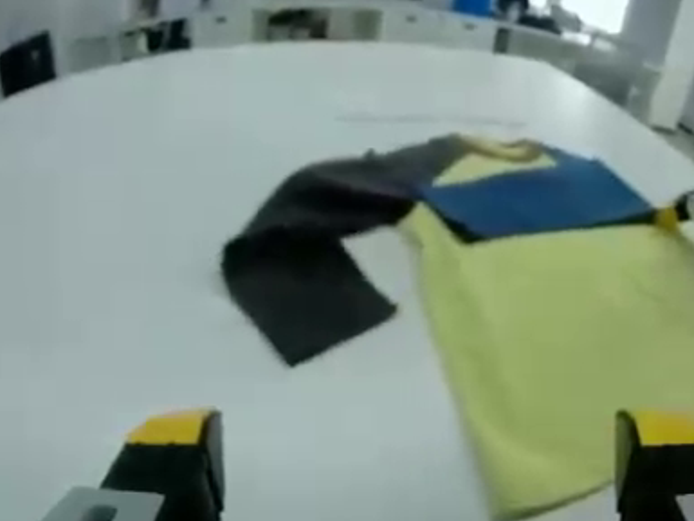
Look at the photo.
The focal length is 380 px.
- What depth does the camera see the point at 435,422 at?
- 0.202 m
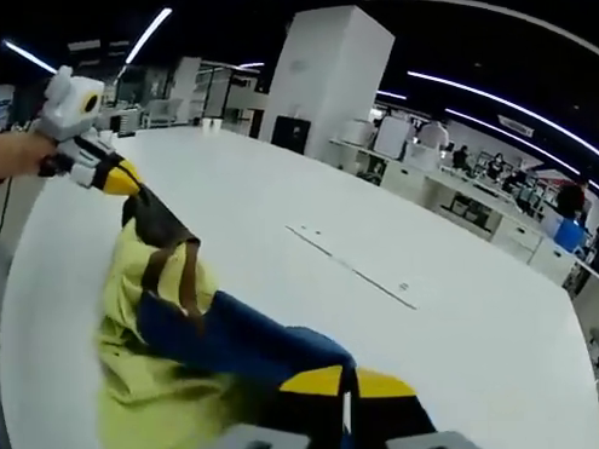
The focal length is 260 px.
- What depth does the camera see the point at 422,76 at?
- 3.731 m
